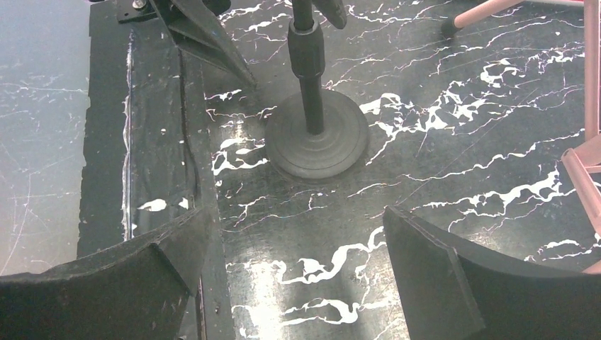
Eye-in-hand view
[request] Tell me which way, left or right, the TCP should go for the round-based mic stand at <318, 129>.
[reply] Going by the photo, right.
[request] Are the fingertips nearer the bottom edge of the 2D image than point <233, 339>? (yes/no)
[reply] No.
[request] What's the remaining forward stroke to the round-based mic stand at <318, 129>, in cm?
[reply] About 14.6 centimeters.
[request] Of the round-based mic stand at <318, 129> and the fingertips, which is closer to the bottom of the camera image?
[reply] The fingertips are nearer the bottom of the camera image than the round-based mic stand at <318, 129>.
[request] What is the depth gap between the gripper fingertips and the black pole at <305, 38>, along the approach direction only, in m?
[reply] 0.108 meters along the approach axis.
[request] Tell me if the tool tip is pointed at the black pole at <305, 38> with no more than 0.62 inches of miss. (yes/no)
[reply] no
